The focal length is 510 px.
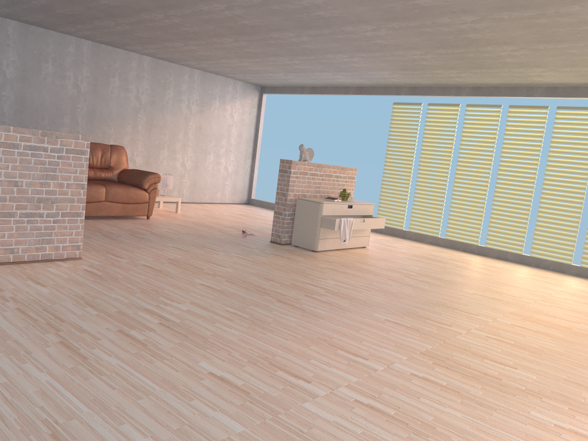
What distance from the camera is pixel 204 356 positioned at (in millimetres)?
2668

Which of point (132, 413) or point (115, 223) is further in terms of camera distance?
point (115, 223)

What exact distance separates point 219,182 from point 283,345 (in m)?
7.49

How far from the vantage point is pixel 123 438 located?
1846 millimetres

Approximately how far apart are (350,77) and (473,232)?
3083 mm

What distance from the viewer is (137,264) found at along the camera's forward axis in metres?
4.45

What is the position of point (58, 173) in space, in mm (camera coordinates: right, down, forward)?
(-1900, -378, 4114)

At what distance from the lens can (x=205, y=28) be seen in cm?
602

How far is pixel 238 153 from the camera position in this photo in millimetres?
10412

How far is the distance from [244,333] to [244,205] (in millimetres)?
7512

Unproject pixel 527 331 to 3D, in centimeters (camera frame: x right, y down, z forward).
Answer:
(178, 84, 387)

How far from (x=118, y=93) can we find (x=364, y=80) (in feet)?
13.1

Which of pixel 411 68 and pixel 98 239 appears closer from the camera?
pixel 98 239

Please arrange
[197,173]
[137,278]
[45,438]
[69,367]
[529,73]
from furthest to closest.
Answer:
[197,173], [529,73], [137,278], [69,367], [45,438]

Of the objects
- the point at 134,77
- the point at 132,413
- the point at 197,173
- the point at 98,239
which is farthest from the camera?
the point at 197,173

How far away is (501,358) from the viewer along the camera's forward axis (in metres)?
3.20

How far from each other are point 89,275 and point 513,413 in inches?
120

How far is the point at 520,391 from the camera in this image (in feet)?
8.93

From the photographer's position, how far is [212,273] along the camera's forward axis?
4478mm

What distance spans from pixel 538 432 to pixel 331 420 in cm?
95

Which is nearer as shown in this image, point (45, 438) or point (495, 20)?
point (45, 438)

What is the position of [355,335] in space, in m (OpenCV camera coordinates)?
(0.40, 0.74, 3.30)

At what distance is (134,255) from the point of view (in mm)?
4790
